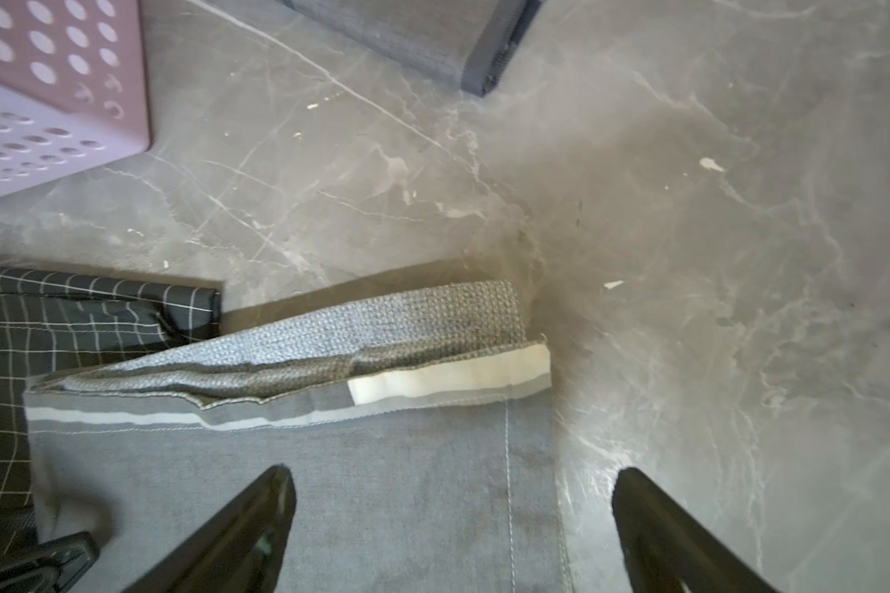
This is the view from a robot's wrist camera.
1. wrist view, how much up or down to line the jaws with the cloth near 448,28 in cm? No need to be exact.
up by 12
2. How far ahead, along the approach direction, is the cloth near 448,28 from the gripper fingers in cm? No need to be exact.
15
